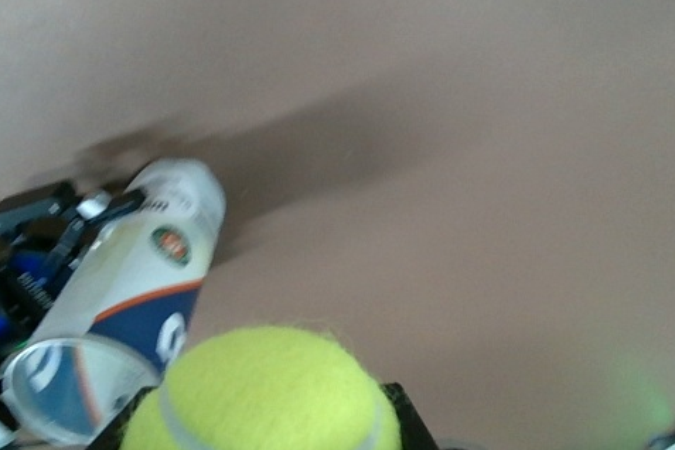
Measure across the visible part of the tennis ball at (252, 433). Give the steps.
Actual span ≈ 6.1 cm
Edge pixels: (125, 433), (398, 433)
Span in pixels = 398 - 125 = 273 px
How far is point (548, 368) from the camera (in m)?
0.534
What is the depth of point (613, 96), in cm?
38.4
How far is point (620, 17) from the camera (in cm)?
35.5
